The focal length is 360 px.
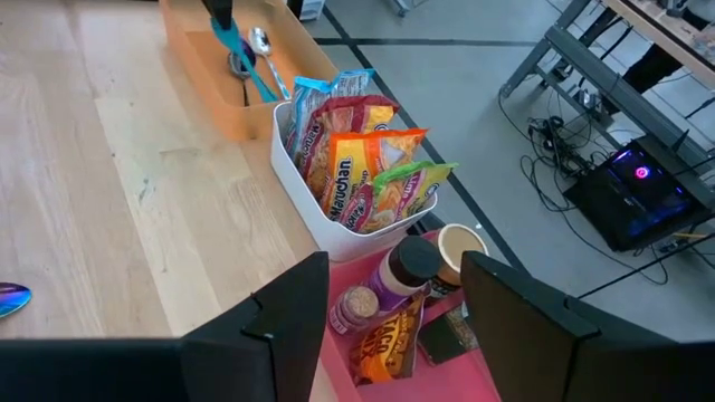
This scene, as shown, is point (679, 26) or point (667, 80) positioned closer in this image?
point (679, 26)

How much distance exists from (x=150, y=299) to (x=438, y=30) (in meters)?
3.101

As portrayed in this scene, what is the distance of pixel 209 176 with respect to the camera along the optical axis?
433 mm

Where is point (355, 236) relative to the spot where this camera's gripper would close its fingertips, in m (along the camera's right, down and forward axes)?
(-0.014, 0.014, 0.258)

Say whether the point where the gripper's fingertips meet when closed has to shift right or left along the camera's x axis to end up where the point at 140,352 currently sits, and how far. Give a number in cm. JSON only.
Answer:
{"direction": "left", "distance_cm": 3.2}

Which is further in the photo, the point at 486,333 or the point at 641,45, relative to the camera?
the point at 641,45

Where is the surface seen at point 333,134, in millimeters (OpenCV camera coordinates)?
(-26, -70, 368)

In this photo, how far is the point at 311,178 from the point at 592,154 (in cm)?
274.1

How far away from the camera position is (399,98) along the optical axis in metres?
2.186

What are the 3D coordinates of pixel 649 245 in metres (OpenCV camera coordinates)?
(1.668, 0.237, 2.050)

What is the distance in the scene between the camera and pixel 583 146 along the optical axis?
8.529 feet

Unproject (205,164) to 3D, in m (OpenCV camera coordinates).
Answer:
(-0.189, -0.048, 0.441)

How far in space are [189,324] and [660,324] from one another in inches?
93.58

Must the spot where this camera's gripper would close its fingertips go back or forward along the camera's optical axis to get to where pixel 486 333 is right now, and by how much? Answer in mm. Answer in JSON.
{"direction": "back", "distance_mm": 20}

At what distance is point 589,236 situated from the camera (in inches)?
82.02

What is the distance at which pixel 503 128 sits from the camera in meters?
2.416

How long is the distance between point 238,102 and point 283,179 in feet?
0.502

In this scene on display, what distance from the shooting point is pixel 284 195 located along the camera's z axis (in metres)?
0.458

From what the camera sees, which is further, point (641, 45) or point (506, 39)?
point (506, 39)

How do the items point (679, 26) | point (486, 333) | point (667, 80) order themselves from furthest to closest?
point (667, 80), point (679, 26), point (486, 333)

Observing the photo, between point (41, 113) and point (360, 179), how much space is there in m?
0.366

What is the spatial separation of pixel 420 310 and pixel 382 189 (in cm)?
11.6

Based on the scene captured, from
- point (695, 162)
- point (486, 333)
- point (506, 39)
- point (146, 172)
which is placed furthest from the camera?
point (506, 39)

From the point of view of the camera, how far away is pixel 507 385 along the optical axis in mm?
80

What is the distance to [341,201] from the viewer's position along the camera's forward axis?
16.22 inches

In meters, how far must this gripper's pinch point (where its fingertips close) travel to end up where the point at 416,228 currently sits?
0.380

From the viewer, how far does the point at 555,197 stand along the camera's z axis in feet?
7.172
